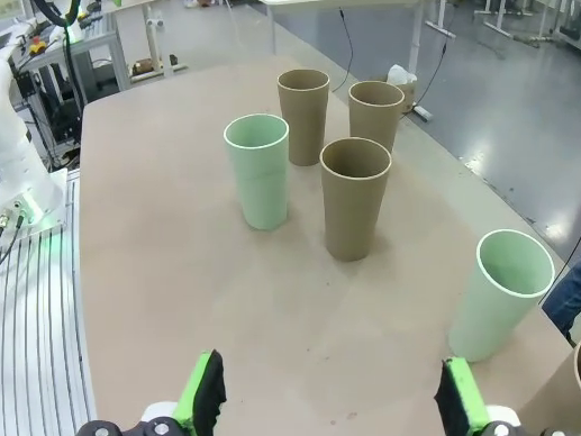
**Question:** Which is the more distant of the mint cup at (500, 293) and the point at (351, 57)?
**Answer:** point at (351, 57)

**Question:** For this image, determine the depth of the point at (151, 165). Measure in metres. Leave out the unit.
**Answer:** 0.76

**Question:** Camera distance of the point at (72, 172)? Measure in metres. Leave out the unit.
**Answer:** 1.01

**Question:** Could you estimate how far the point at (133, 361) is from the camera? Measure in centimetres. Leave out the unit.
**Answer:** 47

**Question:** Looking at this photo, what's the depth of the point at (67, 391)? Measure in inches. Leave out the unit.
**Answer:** 23

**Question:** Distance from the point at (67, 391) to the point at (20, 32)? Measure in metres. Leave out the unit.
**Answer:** 2.82

